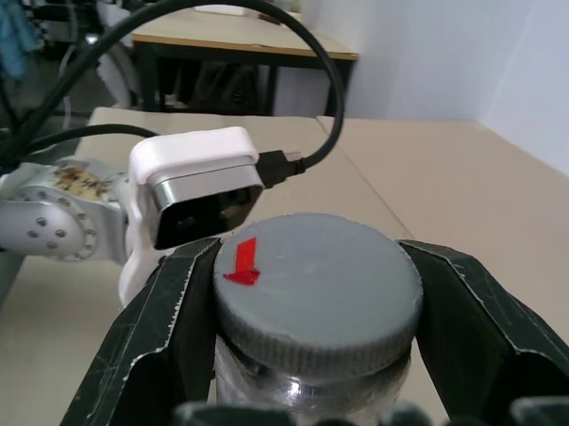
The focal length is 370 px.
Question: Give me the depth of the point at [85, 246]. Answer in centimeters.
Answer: Looks like 22.2 centimeters.

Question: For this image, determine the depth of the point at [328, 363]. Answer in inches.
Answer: About 2.7 inches.

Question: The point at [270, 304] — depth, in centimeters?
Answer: Roughly 7.3 centimeters from the viewpoint.

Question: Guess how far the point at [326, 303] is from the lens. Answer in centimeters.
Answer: Its depth is about 7.4 centimeters.

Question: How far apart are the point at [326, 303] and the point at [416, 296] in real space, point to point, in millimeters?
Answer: About 20 millimeters.

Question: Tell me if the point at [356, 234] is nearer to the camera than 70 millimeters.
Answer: no

